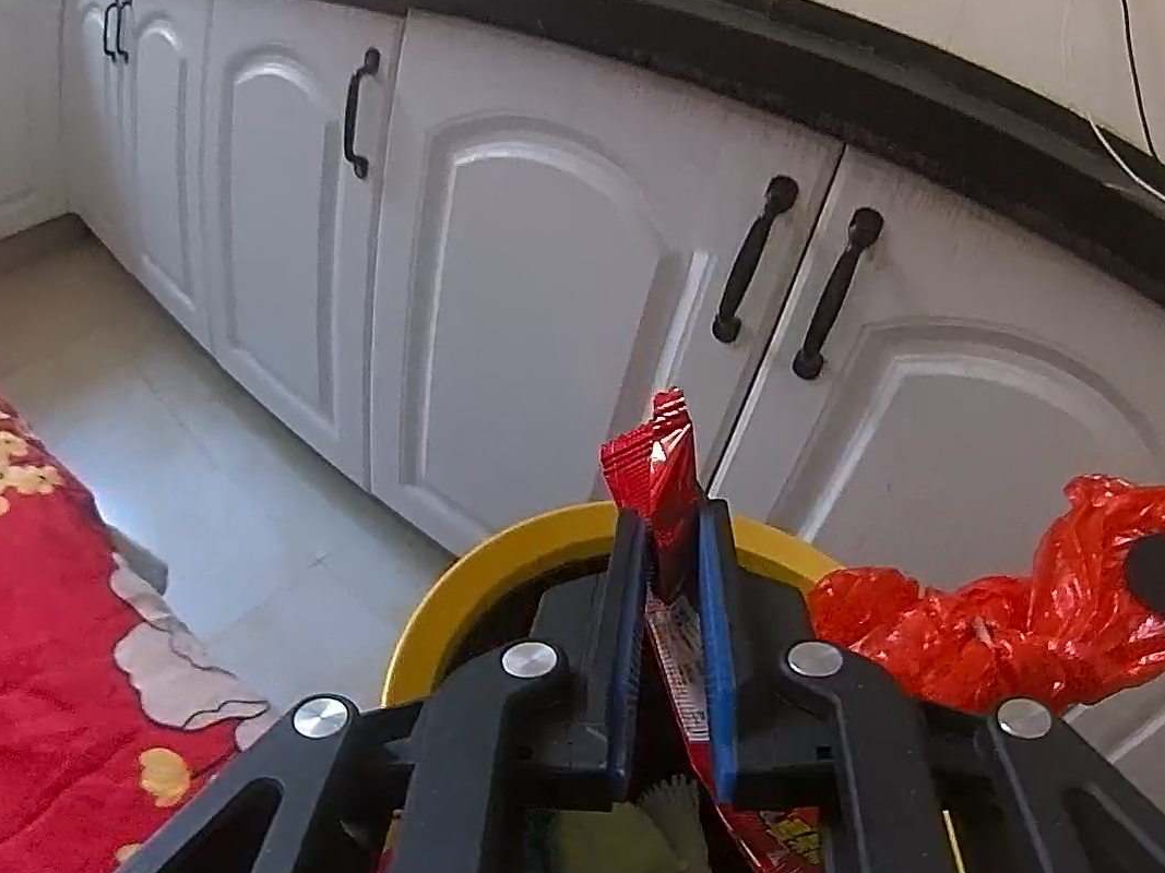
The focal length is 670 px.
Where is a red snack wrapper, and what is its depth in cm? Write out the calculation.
Position in the image: (667, 466)
Opposite edges: (642, 423), (674, 599)
Size in pixels = sqrt((674 - 642)^2 + (599 - 423)^2) = 179 px
Physical size ≈ 3.4 cm
Depth = focal length * physical size / size in pixels = 670 * 3.4 / 179 = 12.7 cm
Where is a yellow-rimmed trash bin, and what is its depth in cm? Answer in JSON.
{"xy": [492, 575], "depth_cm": 28.1}
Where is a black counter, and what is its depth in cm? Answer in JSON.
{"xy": [886, 95], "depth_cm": 34.6}
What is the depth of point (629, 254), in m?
0.495
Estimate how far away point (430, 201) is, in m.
0.564
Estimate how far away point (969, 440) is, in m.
0.429
